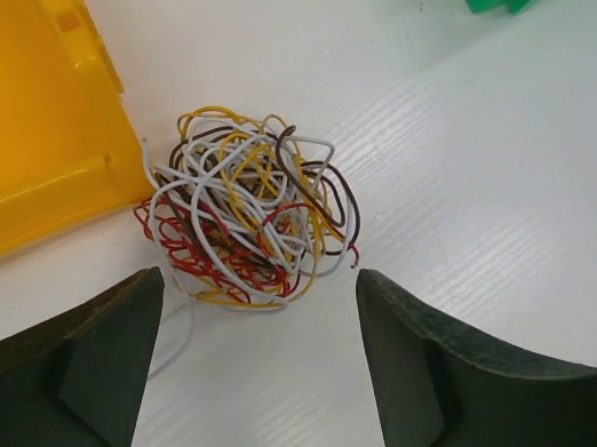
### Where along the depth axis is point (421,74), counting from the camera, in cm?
25.5 centimetres

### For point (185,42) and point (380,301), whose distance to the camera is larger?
point (185,42)

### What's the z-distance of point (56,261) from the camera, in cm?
21.0 centimetres

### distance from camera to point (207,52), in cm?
23.3 centimetres

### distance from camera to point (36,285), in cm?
20.7 centimetres

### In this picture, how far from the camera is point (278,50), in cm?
24.0 centimetres

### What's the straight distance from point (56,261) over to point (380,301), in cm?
16.5 centimetres

